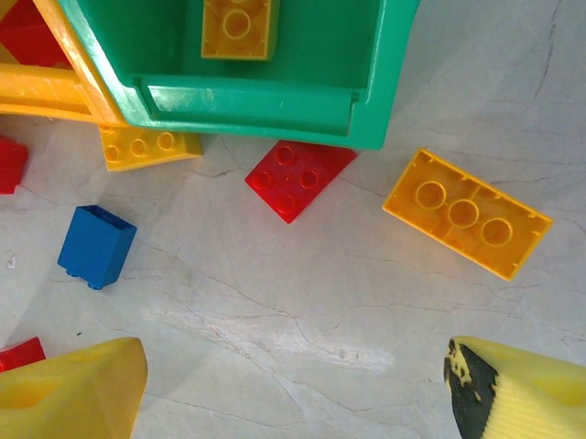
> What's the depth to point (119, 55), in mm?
143mm
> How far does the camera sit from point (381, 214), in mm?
185mm
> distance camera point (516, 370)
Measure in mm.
70mm
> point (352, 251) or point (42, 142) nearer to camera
Point (352, 251)
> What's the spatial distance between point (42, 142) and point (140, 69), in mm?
110mm
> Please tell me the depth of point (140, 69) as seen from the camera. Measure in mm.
157mm
